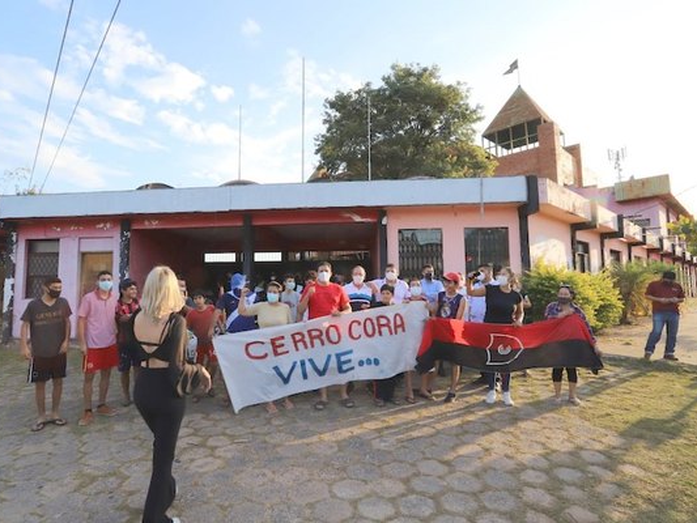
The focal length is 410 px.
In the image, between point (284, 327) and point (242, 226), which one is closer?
point (284, 327)

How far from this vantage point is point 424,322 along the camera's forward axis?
214 inches

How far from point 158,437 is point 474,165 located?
23092 millimetres

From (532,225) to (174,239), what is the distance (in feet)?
34.9

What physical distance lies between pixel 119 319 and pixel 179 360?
8.74 ft

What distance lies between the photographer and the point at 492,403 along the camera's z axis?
16.5ft

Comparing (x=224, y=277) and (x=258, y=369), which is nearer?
(x=258, y=369)

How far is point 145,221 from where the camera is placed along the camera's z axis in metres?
10.2

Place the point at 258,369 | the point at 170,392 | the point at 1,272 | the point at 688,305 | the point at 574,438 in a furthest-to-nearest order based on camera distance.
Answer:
the point at 688,305
the point at 1,272
the point at 258,369
the point at 574,438
the point at 170,392

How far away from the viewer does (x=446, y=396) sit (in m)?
5.14

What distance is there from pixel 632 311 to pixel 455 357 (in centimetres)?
1134

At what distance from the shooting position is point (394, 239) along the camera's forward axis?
32.2 feet

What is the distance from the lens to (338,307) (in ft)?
17.0

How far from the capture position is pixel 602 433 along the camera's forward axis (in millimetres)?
4162

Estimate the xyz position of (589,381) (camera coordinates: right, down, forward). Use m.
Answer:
(3.57, 1.78, 6.16)

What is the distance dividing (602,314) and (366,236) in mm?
6791

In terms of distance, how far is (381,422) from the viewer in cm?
440

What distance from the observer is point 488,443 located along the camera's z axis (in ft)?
12.8

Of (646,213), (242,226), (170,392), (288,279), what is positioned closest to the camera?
(170,392)

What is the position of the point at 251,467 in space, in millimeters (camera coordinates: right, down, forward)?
(-824, 1747, 3411)

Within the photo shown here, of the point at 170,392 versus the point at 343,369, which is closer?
the point at 170,392

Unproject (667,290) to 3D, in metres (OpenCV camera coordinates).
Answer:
(5.64, 0.52, 7.40)

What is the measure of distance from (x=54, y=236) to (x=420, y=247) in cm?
950
